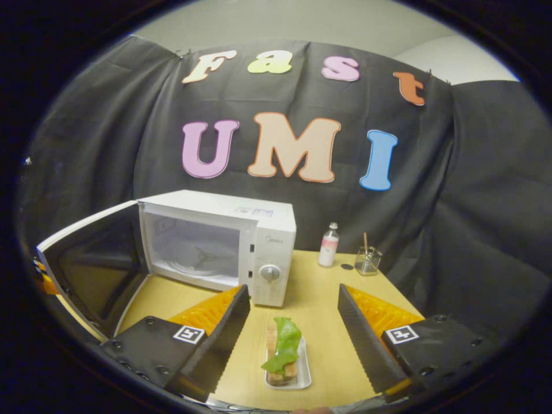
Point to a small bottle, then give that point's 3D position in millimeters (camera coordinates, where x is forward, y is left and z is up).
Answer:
(328,246), at (669, -199, -171)

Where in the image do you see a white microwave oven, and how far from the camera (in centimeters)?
(227,241), 63.2 centimeters

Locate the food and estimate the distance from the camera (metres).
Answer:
(284,350), 0.203 metres

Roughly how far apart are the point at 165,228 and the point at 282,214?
375 millimetres

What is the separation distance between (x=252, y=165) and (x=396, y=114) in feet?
2.550

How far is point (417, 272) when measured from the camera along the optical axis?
2.466 ft

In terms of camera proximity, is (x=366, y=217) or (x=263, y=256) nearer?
(x=263, y=256)

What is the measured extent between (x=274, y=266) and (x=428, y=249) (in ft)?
2.920

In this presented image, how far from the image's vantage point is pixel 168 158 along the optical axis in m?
0.801

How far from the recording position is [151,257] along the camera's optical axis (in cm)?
42.7

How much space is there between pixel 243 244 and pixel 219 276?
16.0cm

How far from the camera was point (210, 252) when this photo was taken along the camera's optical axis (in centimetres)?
57.8

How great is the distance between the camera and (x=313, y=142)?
28.99 inches

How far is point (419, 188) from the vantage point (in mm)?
724

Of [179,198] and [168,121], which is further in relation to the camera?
[168,121]

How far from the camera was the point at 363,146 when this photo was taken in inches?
28.52

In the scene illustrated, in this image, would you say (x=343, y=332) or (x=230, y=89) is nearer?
(x=343, y=332)

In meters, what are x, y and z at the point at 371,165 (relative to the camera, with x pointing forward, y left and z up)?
(0.733, -0.426, 0.218)

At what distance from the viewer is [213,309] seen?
101mm

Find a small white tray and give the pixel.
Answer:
(303,373)

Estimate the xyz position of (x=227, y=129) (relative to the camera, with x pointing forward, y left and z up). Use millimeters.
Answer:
(756, 228, 398)

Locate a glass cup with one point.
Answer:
(368, 259)
